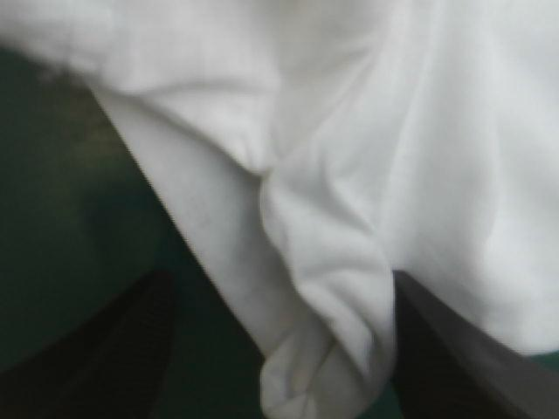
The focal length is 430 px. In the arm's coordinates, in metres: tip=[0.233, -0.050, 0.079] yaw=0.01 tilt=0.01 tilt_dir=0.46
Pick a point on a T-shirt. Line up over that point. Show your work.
T-shirt: at (332, 289)
Going straight down, the gripper lands at: (281, 301)
Offset right in the image ≈ 0.012 m
Offset up in the image ≈ 0.012 m
Image right, in the arm's axes = (cos(yaw), sin(yaw)) = (cos(0.01), sin(0.01)) = (1.000, 0.010)
Image up, in the arm's axes = (-sin(yaw), cos(yaw)) = (-0.010, 1.000)
Move = offset right * image right + offset up * image up = 0.012 * (1.000, 0.010) + 0.012 * (-0.010, 1.000) = (0.012, 0.012) m
New position = tip + move = (0.233, -0.050) + (0.012, 0.012) = (0.245, -0.038) m
Distance to move = sqrt(0.012^2 + 0.012^2) = 0.017 m
Lined up already (within 0.02 m)? 0.017 < 0.02, so yes
